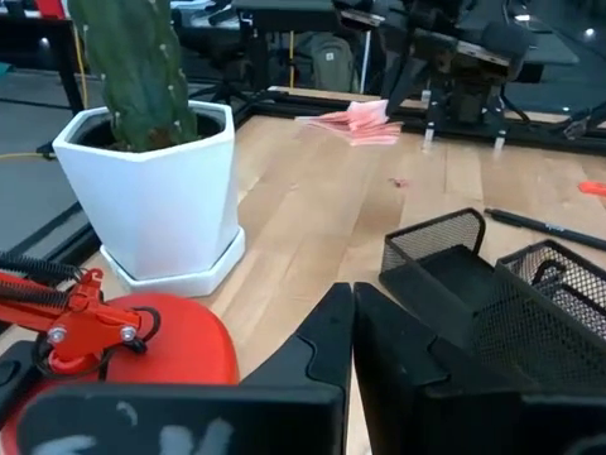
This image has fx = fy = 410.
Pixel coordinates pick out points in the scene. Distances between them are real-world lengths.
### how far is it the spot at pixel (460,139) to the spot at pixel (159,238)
I get 529mm.

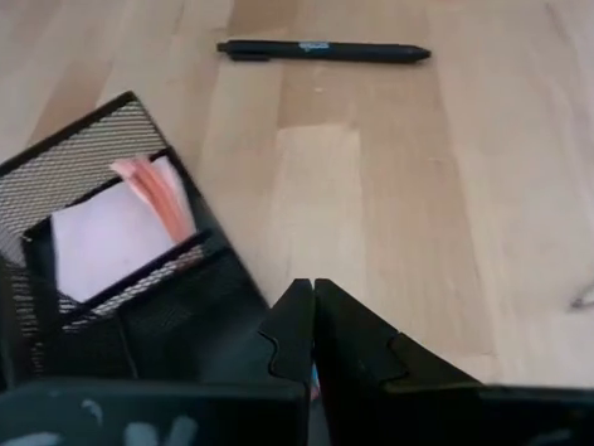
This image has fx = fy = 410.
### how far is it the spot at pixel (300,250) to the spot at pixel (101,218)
I get 113mm.

